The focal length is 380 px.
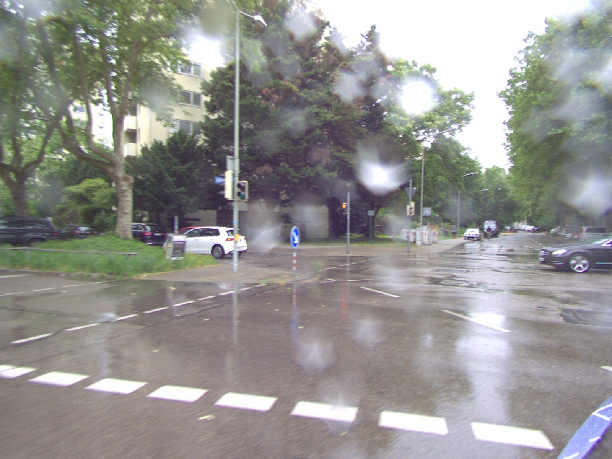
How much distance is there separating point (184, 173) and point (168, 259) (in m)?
17.4

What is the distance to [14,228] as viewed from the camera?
17641 mm

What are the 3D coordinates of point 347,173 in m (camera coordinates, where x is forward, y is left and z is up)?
(28.57, -3.09, 4.08)

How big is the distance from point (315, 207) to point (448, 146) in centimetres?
1645

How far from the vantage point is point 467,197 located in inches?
2720

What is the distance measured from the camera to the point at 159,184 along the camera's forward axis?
28.2 metres

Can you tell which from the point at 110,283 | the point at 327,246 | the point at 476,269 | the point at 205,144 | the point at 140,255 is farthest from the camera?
the point at 205,144

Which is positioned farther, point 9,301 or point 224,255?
point 224,255

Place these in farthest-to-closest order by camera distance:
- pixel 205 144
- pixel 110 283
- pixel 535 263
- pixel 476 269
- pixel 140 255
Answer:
pixel 205 144
pixel 535 263
pixel 476 269
pixel 140 255
pixel 110 283

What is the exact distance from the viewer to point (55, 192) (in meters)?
49.3

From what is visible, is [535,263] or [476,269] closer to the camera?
[476,269]

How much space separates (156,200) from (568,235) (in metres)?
60.8

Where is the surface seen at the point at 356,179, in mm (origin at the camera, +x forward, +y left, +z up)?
(27719, -3701, 3543)

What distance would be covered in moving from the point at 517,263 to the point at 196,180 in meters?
24.8

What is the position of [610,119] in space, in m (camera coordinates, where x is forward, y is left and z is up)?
(26.86, -21.30, 7.40)

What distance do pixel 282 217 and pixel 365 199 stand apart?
355 inches

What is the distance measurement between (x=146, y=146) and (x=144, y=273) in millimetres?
26585

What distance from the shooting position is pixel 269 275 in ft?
37.8

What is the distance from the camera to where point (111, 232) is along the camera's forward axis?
55.6 ft

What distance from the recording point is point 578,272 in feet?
41.8

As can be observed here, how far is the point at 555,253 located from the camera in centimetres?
1356

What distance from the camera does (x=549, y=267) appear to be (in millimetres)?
14084

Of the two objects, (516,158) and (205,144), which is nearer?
(205,144)
